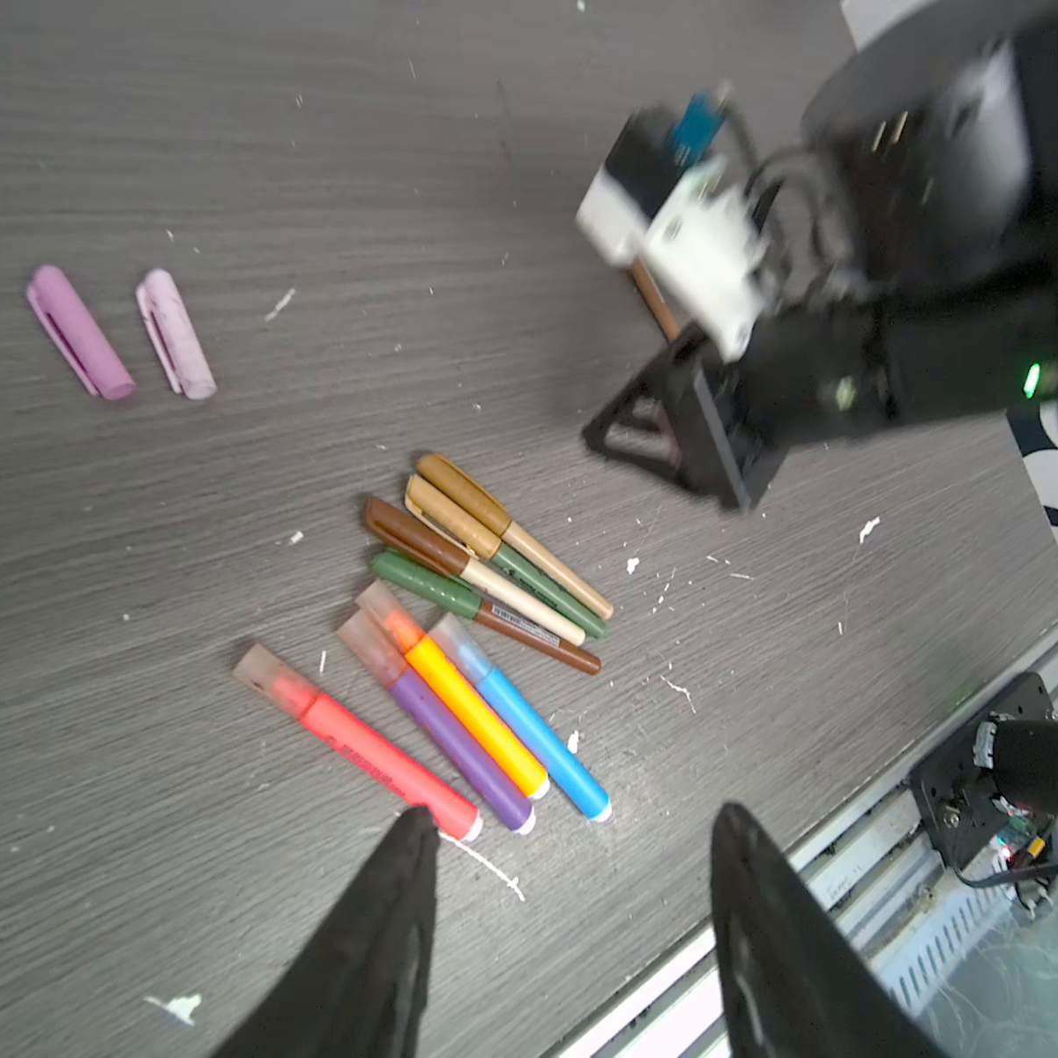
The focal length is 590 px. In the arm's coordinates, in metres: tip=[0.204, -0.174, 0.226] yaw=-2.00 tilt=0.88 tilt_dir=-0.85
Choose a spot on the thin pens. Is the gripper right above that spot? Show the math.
Thin pens: at (493, 549)
Going straight down, the gripper lands at: (366, 762)
Error right in the picture ≈ 0.056 m
Error up in the picture ≈ 0.098 m
Picture right, in the arm's axes = (cos(yaw), sin(yaw)) = (cos(-2.00), sin(-2.00)) = (-0.416, -0.909)
Picture up, in the arm's axes = (-sin(yaw), cos(yaw)) = (0.909, -0.416)
Move = error right * picture right + error up * picture up = 0.056 * (-0.416, -0.909) + 0.098 * (0.909, -0.416) = (0.066, -0.092) m
New position = tip + move = (0.204, -0.174) + (0.066, -0.092) = (0.270, -0.266) m
Length of the move = sqrt(0.066^2 + (-0.092)^2) = 0.113 m
Lined up (within 0.02 m)? 0.113 >= 0.02, so no
